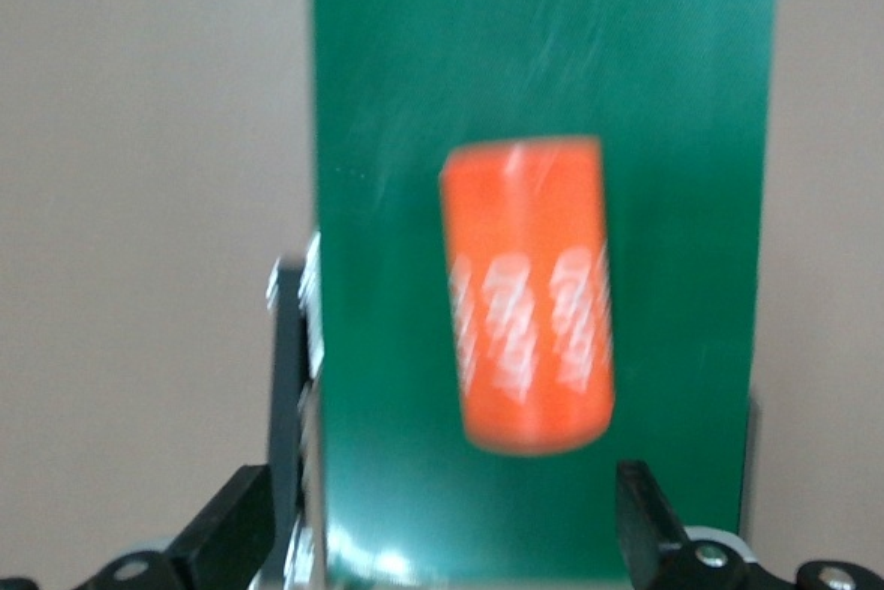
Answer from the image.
| Up or down in image to aim the jaws at the cylinder | up |
| the cylinder camera distance (metres) | 0.168 |
| the cylinder left/right of gripper | right |
